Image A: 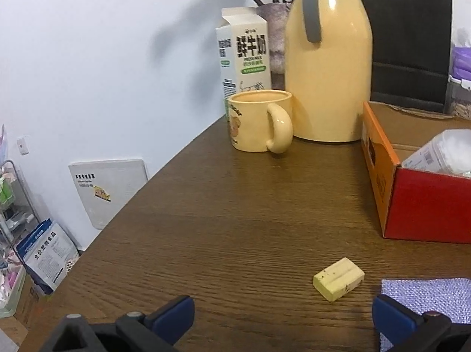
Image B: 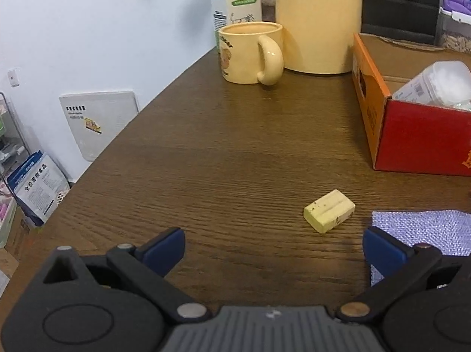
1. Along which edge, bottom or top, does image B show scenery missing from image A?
bottom
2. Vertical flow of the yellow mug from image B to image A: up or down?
down
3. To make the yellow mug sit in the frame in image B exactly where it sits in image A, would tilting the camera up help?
yes
